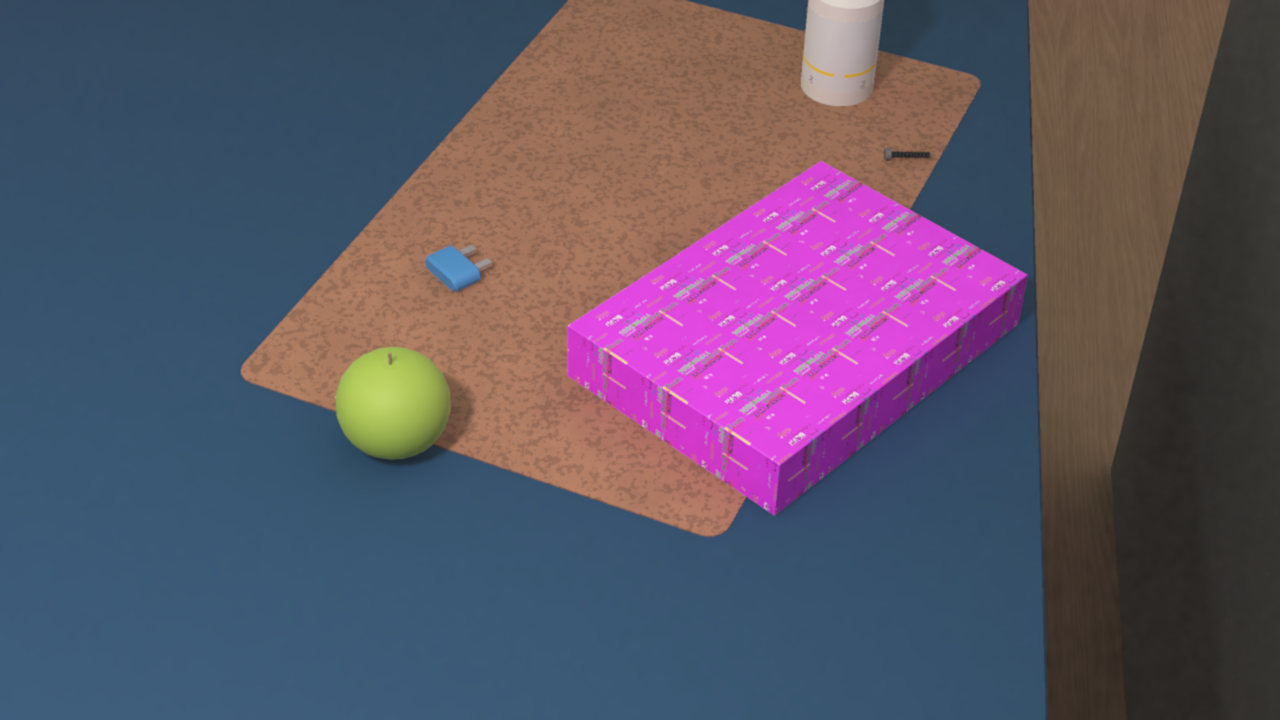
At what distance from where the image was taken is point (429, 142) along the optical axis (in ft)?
5.906

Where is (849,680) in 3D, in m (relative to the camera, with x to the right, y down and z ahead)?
(0.140, 0.214, 1.359)

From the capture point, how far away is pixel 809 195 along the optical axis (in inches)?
65.66

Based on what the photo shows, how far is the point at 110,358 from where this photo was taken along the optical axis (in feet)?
5.176

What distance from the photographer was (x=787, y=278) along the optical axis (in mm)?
1587

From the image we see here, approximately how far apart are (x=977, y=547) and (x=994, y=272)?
0.831 feet

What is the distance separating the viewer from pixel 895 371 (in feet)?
4.953

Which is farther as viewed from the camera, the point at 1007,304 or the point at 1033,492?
the point at 1007,304

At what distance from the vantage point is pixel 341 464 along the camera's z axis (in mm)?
1498

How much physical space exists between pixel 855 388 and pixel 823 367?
0.103 feet

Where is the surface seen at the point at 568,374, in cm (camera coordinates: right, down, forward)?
(-5.5, 1.1, 157.2)

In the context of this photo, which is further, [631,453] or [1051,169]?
[1051,169]

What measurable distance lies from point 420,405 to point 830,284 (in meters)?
0.343

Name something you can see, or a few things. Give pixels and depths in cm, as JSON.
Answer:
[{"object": "box", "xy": [795, 333], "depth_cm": 153.9}]

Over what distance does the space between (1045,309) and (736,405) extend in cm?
141.0

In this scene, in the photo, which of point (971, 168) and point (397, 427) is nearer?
point (397, 427)

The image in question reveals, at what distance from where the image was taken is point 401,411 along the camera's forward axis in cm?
145.0

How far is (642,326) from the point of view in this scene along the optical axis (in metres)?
1.540
